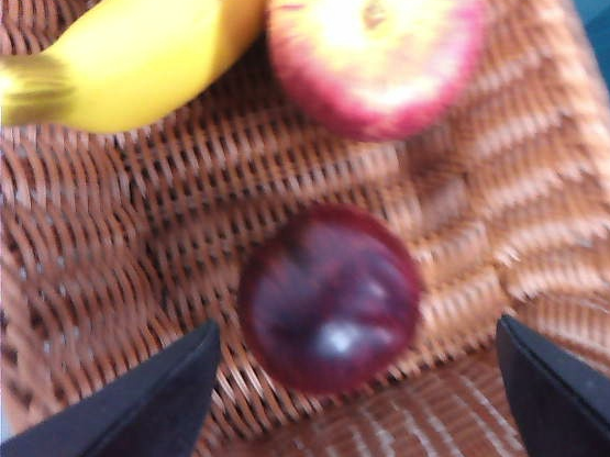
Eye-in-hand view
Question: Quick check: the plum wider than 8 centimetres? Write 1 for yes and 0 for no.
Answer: 0

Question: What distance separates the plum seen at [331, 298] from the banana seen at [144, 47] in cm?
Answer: 9.1 centimetres.

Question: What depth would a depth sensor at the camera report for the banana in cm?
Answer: 14.6 centimetres.

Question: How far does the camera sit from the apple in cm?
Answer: 14.3 centimetres.

